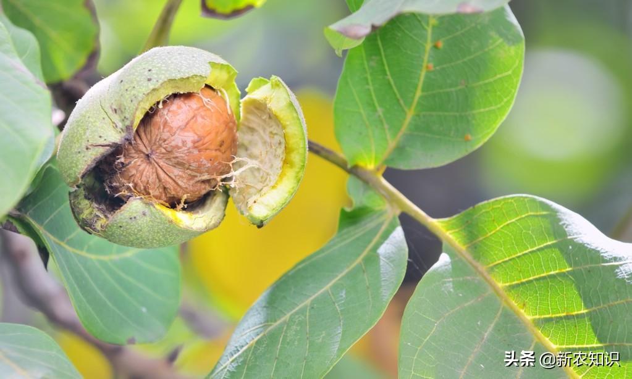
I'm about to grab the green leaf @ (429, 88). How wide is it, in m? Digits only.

0.044

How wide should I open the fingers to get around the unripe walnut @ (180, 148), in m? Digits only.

0.050

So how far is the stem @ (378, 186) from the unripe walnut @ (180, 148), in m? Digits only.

0.065

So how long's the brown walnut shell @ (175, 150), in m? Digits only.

0.038

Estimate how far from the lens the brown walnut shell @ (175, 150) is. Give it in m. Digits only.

0.269

